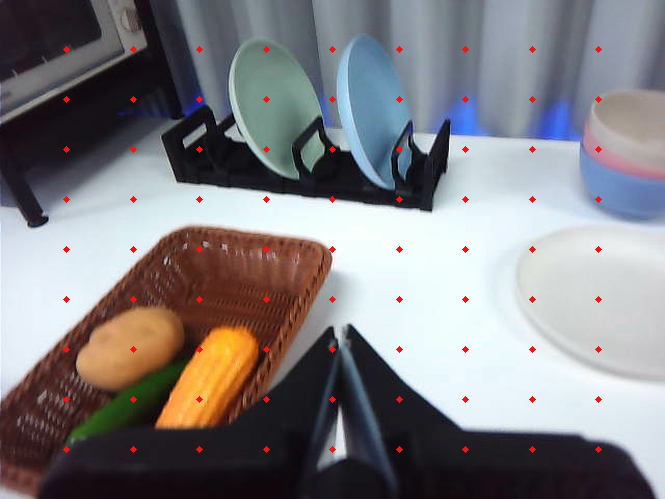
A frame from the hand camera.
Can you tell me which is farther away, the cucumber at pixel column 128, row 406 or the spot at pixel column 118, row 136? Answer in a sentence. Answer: Of the cucumber at pixel column 128, row 406 and the spot at pixel column 118, row 136, the more distant from the viewpoint is the spot at pixel column 118, row 136.
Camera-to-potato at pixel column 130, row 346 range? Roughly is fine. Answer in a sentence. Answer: The potato at pixel column 130, row 346 is at a depth of 39 cm.
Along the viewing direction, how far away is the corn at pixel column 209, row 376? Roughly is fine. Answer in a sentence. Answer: The corn at pixel column 209, row 376 is at a depth of 36 cm.
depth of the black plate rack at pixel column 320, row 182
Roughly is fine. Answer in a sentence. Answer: Relative to the camera, the black plate rack at pixel column 320, row 182 sits at a depth of 67 cm.
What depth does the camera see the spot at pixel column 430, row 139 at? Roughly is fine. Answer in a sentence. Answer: In camera coordinates, the spot at pixel column 430, row 139 has a depth of 80 cm.
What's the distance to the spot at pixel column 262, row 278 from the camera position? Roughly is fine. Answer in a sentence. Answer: The depth of the spot at pixel column 262, row 278 is 51 cm.
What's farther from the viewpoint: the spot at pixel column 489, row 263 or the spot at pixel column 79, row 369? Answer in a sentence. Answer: For the spot at pixel column 489, row 263 versus the spot at pixel column 79, row 369, the deeper object is the spot at pixel column 489, row 263.
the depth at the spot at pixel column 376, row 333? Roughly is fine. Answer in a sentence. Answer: Looking through the camera, the spot at pixel column 376, row 333 is about 47 cm away.
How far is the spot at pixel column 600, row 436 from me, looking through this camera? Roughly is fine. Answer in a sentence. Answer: From the viewpoint of this photo, the spot at pixel column 600, row 436 is 37 cm away.
